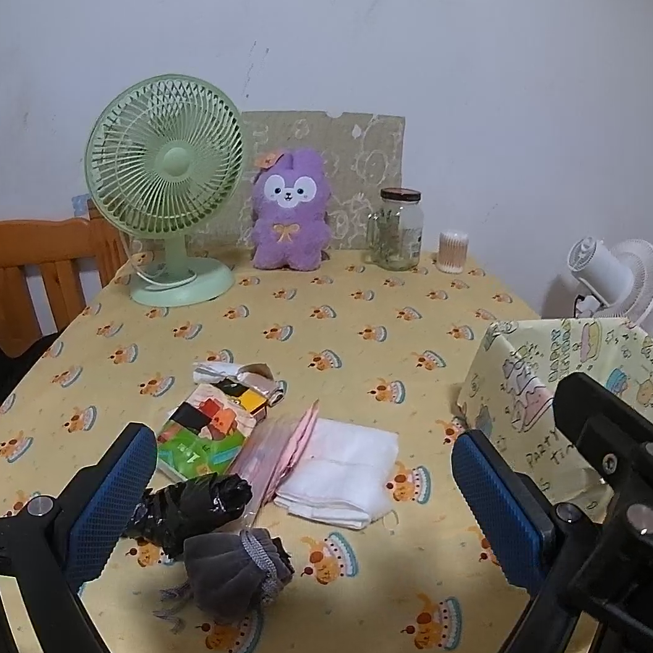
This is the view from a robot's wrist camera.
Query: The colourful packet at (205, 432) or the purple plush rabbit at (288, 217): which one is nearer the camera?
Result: The colourful packet, by the look of it.
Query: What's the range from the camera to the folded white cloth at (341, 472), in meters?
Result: The camera is 0.246 m from the folded white cloth at (341, 472).
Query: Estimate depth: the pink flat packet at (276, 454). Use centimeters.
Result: About 26.1 cm.
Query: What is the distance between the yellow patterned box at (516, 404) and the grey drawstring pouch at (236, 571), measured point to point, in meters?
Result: 0.206 m
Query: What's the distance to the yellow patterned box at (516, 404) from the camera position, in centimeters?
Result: I'd say 22.8 cm.
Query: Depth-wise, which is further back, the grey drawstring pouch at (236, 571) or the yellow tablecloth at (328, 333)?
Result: I think the yellow tablecloth.
